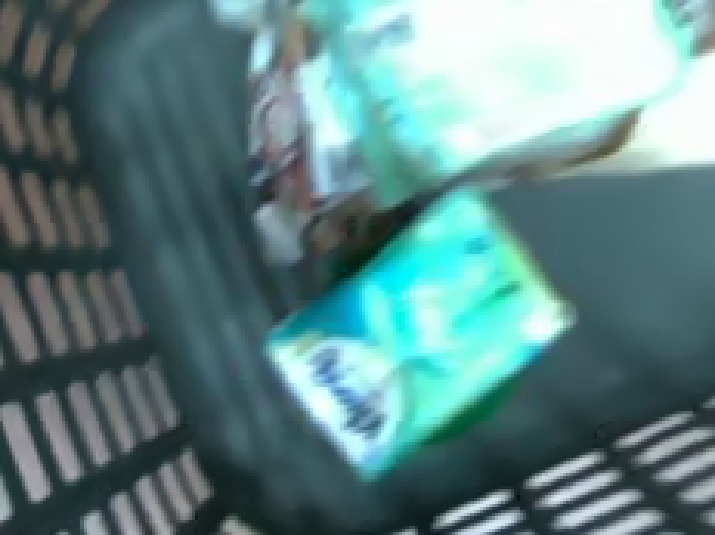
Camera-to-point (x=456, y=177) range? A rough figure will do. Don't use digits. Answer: Thirty-six centimetres
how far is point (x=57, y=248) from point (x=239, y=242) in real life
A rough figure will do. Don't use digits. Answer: Eight centimetres
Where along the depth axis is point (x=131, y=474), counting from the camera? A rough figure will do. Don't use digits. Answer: Thirty-two centimetres
